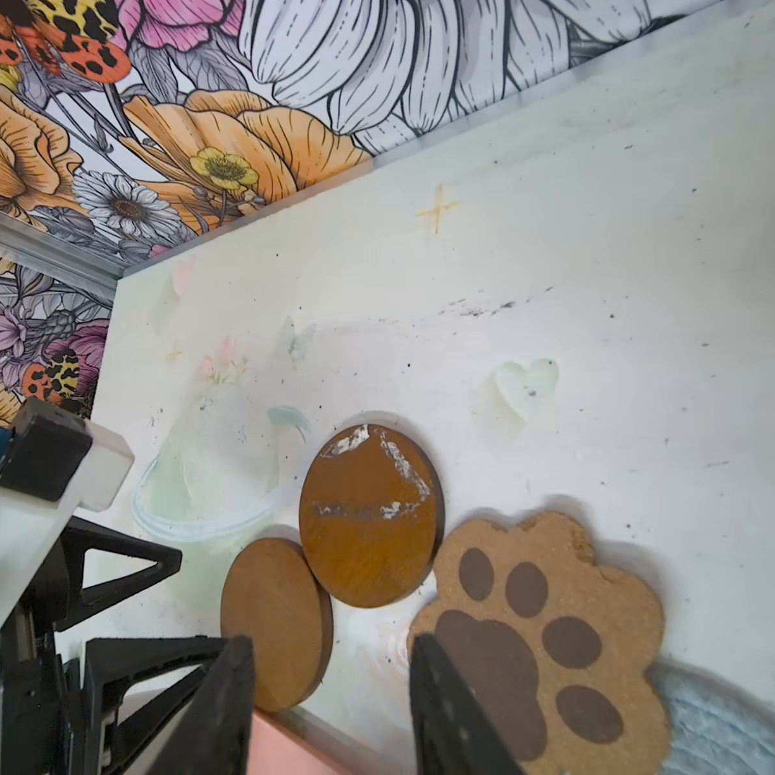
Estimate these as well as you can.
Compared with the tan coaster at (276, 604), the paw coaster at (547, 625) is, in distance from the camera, closer.
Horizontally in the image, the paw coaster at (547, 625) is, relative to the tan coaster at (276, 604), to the right.
